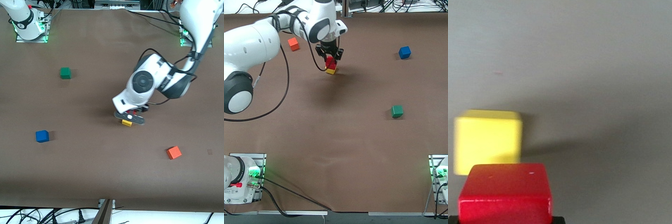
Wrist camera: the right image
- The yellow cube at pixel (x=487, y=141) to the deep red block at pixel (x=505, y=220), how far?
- Approximately 97 mm
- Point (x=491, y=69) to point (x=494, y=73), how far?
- Approximately 4 mm
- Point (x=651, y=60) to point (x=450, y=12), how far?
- Approximately 197 mm
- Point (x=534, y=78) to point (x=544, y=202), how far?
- Approximately 147 mm
